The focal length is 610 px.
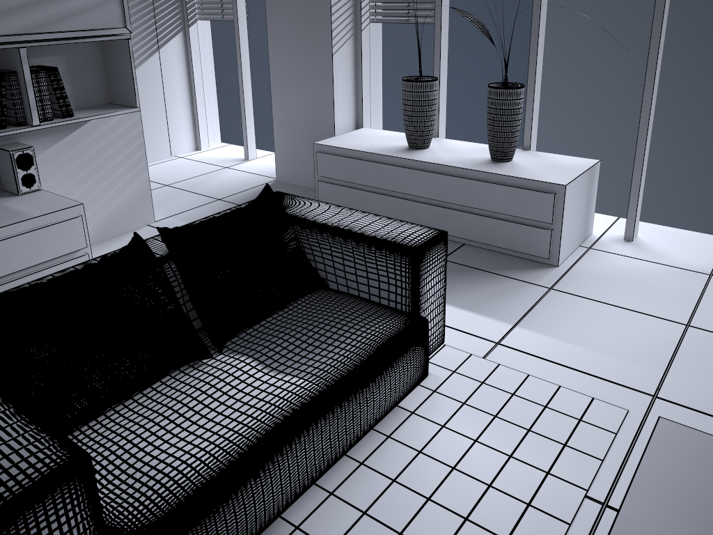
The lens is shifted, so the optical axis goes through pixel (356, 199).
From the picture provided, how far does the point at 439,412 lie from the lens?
83.7 inches

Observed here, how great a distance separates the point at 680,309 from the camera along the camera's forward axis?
278cm

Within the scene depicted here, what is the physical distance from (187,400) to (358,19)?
124 inches

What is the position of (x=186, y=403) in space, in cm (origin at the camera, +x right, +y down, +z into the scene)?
(-48, 57, 172)

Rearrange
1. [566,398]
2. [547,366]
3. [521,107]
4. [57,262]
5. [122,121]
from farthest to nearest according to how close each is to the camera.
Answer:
[122,121] > [521,107] > [57,262] > [547,366] > [566,398]

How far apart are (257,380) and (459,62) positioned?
13.1 meters

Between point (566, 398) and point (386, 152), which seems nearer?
point (566, 398)

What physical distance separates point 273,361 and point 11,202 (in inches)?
72.3

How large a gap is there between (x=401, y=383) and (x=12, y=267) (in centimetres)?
183

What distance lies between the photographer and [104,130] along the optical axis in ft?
11.7

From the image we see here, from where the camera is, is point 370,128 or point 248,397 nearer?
point 248,397

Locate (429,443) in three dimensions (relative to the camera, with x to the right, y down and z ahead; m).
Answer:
(0.24, 0.79, 1.98)

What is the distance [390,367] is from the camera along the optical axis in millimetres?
1956

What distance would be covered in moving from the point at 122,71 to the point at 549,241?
97.8 inches

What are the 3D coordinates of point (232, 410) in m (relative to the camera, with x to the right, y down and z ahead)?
(-0.34, 0.58, 1.69)

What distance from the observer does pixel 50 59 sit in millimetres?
3234

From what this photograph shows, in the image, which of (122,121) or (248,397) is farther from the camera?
(122,121)

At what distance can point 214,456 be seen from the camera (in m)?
1.51

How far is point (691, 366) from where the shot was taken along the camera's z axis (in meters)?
2.36

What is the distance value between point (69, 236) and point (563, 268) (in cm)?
246

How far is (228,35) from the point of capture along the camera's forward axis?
32.6 ft

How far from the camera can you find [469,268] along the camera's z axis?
3.22 metres

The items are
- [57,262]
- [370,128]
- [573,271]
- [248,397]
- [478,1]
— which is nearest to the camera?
[248,397]
